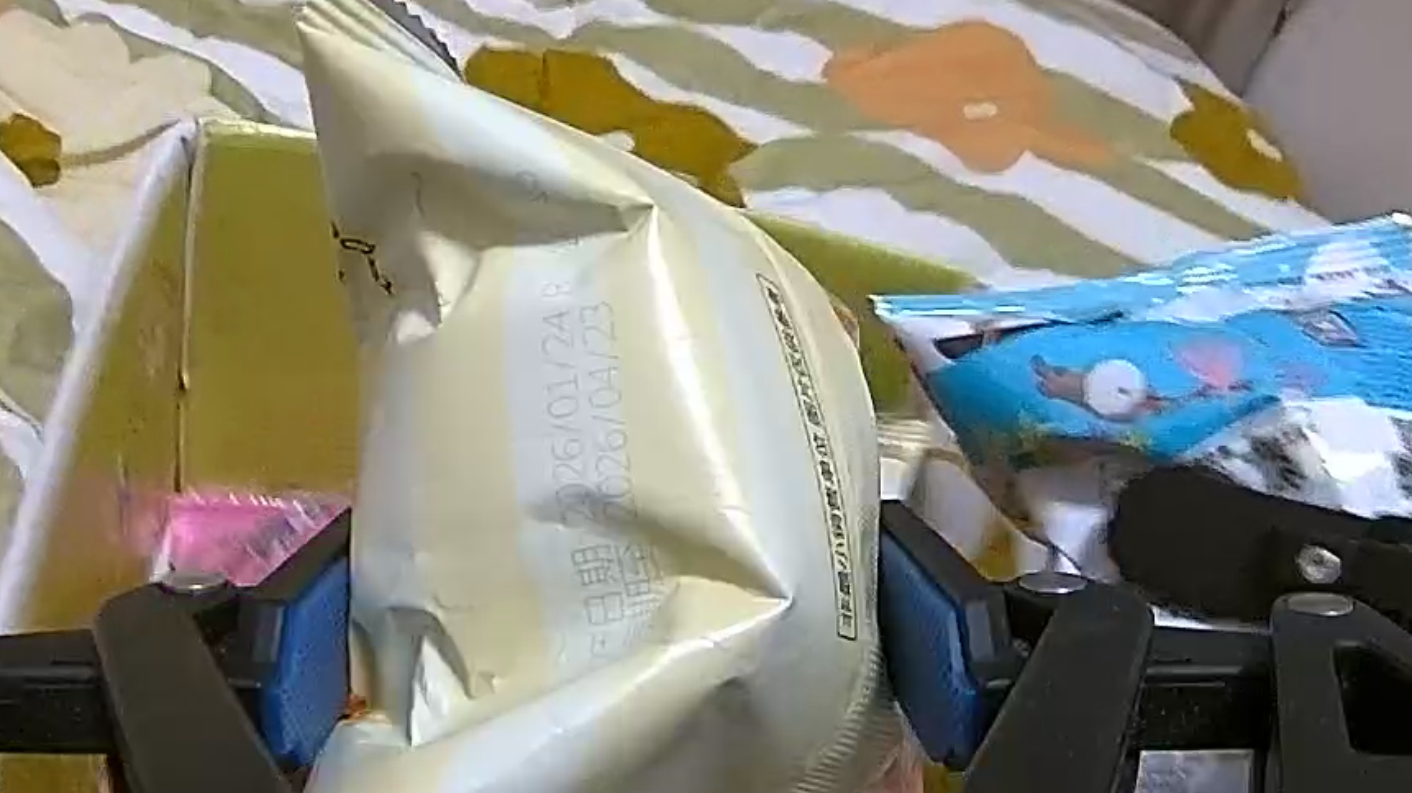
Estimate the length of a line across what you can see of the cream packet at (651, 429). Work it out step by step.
True size ≈ 5.6 cm
Edge pixels: (360, 432), (876, 428)
Size in the image = sqrt((876 - 360)^2 + (432 - 428)^2) = 516 px
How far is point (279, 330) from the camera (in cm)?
34.7
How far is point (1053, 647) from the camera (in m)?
0.091
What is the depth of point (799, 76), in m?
1.035
